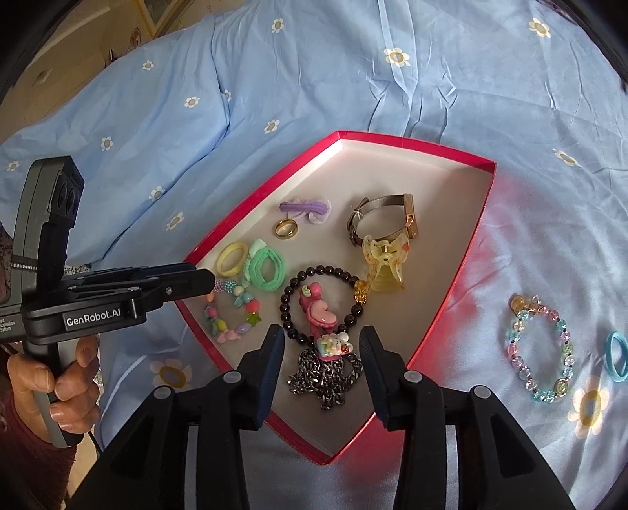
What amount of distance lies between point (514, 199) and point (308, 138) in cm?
36.1

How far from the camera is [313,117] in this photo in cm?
43.1

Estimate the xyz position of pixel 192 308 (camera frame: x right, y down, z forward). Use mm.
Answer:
(-118, 37, 203)

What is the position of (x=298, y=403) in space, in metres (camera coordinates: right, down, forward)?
(-0.013, 0.083, 0.133)

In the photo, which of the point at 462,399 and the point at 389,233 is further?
the point at 389,233

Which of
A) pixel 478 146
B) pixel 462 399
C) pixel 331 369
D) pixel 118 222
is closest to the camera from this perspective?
pixel 462 399

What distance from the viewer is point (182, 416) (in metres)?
0.060

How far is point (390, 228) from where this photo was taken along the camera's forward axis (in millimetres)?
196

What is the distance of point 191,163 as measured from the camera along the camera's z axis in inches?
22.15

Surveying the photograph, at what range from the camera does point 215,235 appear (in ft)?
0.746

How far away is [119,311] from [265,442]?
11.2 centimetres

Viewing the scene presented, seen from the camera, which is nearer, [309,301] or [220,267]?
[309,301]

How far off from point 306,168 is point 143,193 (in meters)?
0.494

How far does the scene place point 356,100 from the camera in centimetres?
36.9

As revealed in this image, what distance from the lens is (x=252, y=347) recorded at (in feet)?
0.546

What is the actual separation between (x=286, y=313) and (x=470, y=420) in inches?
5.46

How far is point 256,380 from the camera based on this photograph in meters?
0.076

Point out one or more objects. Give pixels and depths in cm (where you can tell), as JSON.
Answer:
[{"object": "blue flower-print bedsheet", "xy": [353, 79], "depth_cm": 35.4}, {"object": "dark metal chain", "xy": [324, 379]}]
